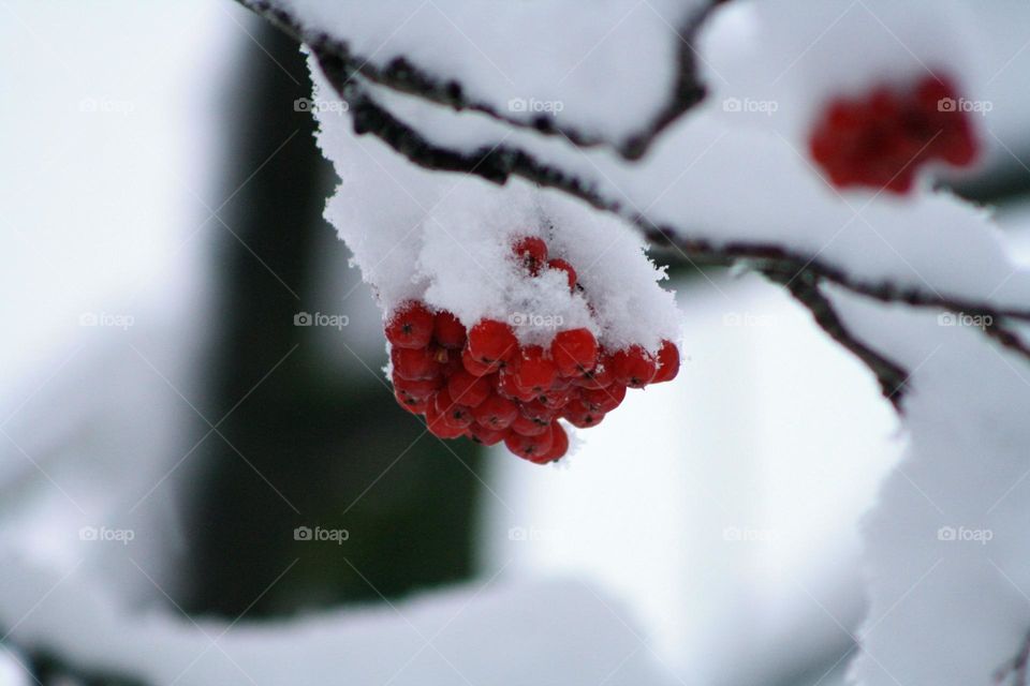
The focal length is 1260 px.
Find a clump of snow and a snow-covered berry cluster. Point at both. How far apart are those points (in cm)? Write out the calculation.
Clump of snow: at (479, 241), depth ≈ 31.5 cm
Snow-covered berry cluster: at (514, 372), depth ≈ 32.3 cm
Gap across the image ≈ 3.4 cm
Depth gap = 32.3 - 31.5 = 0.8 cm
Distance = sqrt(gap across the image^2 + depth gap^2) = sqrt(3.4^2 + 0.8^2) = 3.5 cm
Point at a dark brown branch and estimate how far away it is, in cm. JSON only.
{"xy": [843, 334], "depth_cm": 29.5}
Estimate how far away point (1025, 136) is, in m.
0.471
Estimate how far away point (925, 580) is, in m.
0.305
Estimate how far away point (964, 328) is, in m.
0.303
